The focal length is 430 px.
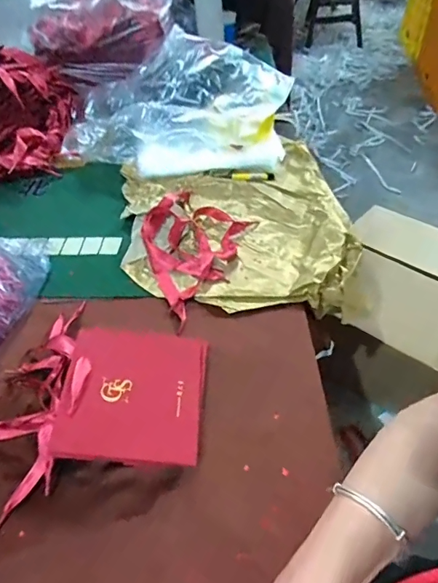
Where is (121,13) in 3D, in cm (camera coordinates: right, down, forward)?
(-20.0, -57.2, 87.5)

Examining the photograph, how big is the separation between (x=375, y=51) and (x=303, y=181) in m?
2.182

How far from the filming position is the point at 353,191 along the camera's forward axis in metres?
1.597

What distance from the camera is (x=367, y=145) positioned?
180.6 cm

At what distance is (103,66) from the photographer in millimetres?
938

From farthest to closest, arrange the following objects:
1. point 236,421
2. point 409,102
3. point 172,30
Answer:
point 409,102 → point 172,30 → point 236,421

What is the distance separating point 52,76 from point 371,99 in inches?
64.43

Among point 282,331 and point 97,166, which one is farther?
point 97,166

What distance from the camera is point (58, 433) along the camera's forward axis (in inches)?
15.82

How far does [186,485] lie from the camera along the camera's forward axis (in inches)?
16.42

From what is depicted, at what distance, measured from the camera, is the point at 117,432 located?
415 millimetres

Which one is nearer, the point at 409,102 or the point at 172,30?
the point at 172,30

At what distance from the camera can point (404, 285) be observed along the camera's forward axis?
0.913 metres

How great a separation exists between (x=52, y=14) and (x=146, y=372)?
819 millimetres

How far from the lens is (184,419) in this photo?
439 millimetres

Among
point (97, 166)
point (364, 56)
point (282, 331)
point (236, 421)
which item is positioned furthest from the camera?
point (364, 56)

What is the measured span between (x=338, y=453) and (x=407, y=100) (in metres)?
2.105

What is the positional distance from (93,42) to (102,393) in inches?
31.59

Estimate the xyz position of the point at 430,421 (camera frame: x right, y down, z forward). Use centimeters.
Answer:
(15.3, 9.4, 30.9)

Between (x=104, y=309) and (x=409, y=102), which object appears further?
(x=409, y=102)

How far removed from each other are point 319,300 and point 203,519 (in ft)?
0.999

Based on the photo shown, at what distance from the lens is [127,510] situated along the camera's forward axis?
404 mm

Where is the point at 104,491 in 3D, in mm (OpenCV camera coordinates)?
(-113, 198, 420)
